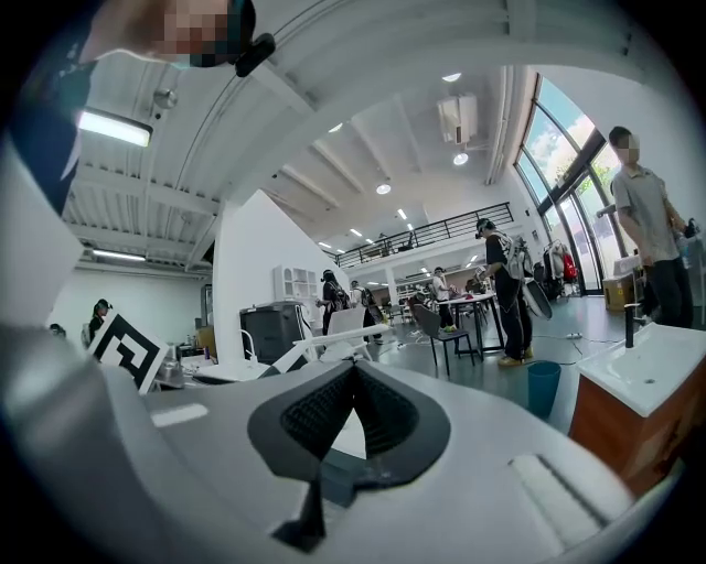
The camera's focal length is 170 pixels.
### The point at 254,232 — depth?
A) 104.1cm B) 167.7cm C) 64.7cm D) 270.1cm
D

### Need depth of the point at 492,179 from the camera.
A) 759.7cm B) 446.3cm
B

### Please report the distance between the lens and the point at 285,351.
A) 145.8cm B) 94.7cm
A

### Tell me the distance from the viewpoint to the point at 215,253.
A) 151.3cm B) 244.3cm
A

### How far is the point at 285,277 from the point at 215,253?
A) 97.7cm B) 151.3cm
B

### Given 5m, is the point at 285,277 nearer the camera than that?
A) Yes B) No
A

